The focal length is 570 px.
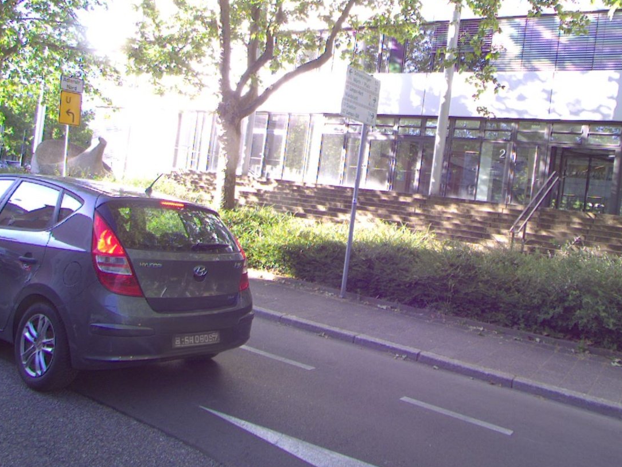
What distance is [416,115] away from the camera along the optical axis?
74.5ft

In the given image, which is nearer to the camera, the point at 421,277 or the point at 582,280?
the point at 582,280

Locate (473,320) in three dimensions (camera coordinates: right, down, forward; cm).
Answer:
(242, 124, 831)

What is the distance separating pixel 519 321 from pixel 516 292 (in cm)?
43

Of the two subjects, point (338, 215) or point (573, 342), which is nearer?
point (573, 342)

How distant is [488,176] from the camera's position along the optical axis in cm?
2200

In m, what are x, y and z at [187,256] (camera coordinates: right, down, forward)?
(-0.92, 0.16, 4.34)

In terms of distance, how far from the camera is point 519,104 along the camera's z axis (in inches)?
802

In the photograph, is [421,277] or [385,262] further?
[385,262]

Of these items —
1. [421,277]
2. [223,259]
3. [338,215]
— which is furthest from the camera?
[338,215]

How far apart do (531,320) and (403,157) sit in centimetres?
2525

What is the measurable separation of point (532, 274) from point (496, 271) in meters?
0.77

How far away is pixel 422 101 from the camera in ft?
74.1

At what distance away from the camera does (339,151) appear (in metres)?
26.5

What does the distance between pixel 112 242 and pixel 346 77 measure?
523 centimetres

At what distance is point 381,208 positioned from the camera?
17.9 metres

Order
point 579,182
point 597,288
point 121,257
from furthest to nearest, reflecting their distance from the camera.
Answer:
point 579,182, point 597,288, point 121,257

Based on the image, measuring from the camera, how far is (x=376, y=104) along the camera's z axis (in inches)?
361

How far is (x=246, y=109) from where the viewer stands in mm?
11890

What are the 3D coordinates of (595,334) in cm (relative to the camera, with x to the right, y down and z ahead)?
(374, 127, 727)

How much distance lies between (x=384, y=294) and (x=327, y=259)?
50.1 inches

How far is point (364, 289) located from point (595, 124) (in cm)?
1403

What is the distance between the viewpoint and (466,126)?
2656cm
